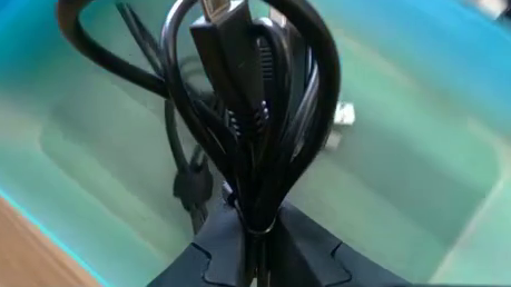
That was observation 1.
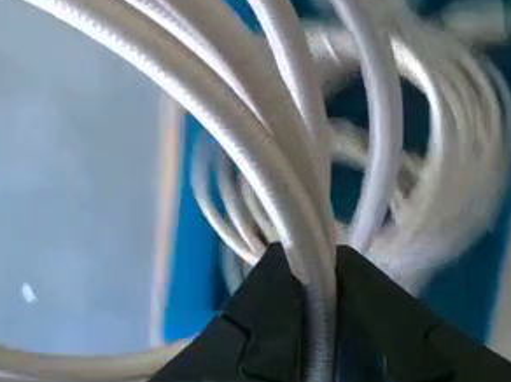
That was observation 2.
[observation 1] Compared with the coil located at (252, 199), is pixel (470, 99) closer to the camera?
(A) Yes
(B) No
B
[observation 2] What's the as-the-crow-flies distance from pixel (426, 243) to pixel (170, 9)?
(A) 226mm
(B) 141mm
A
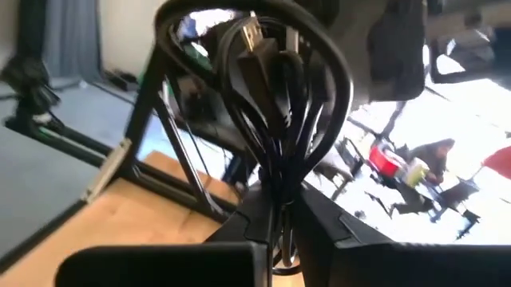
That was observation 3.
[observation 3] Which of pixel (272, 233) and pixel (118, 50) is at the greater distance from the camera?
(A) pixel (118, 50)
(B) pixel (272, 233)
A
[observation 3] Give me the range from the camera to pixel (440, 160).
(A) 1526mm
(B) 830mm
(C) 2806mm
C
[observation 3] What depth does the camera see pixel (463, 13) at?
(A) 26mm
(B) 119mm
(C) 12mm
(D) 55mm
B
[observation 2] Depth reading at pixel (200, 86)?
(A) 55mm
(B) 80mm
B
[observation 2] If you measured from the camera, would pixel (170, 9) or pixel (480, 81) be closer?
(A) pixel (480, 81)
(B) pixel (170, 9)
B
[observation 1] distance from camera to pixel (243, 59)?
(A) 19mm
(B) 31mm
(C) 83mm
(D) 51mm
C
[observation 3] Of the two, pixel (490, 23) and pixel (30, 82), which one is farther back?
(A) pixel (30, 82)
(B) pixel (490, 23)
A
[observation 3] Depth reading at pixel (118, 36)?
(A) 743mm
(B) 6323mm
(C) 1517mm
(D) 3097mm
D
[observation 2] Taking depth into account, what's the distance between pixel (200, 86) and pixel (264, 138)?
12mm
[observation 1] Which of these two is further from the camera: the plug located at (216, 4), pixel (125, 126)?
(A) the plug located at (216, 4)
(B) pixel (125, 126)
B
